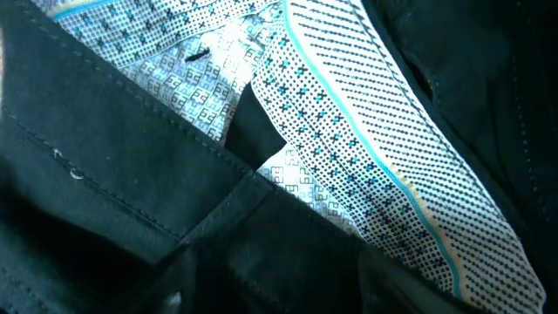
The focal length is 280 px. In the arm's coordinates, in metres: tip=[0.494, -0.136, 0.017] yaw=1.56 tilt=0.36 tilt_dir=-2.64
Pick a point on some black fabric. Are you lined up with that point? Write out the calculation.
Black fabric: at (255, 142)
Where the gripper would land: (278, 252)
Error right in the picture ≈ -0.013 m
Error up in the picture ≈ 0.037 m
Picture right, in the arm's axes = (cos(yaw), sin(yaw)) = (cos(1.56), sin(1.56)) = (0.011, 1.000)
Picture up, in the arm's axes = (-sin(yaw), cos(yaw)) = (-1.000, 0.011)
Move = error right × picture right + error up × picture up = -0.013 × (0.011, 1.000) + 0.037 × (-1.000, 0.011) = (-0.037, -0.013) m
Goal = tip + move = (0.494, -0.136) + (-0.037, -0.013) = (0.457, -0.149) m
Length of the move = √((-0.037)² + (-0.013)²) = 0.039 m
Lined up (within 0.02 m)? 0.039 ≥ 0.02, so no
